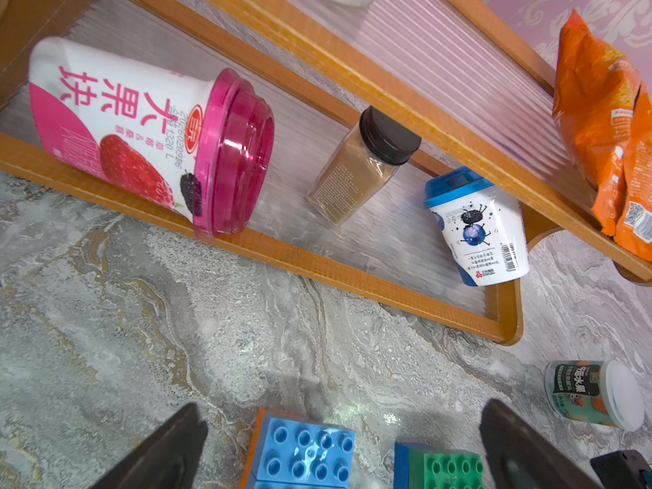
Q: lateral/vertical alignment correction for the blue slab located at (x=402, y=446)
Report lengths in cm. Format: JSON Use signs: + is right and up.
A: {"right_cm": 5.1, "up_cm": -16.8}
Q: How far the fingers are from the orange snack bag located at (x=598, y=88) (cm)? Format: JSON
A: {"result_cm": 25.1}
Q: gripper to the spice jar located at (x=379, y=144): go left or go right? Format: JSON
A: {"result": "right"}
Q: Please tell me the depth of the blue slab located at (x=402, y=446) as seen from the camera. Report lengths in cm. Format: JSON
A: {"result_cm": 25.1}
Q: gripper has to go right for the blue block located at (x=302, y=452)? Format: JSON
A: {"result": false}
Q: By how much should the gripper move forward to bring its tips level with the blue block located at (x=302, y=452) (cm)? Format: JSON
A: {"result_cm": 4.9}
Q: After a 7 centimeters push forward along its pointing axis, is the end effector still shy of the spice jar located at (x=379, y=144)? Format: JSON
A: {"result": true}
